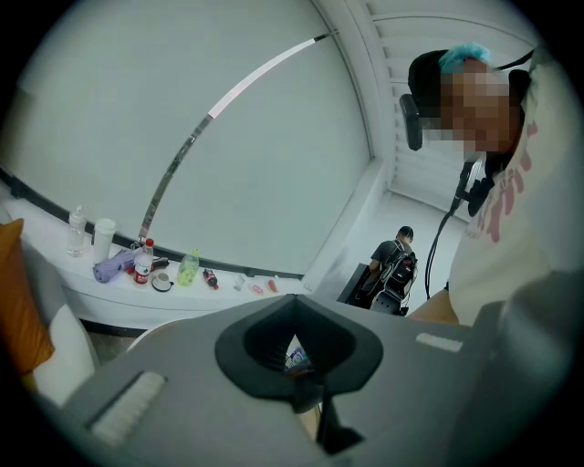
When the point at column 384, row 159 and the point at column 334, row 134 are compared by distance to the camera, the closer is the point at column 334, row 134.
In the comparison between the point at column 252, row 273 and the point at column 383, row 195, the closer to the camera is the point at column 252, row 273.
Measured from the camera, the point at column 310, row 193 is 1.22 meters away.
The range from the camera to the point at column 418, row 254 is 1.95 meters.
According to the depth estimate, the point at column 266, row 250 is 1.12 meters from the camera.
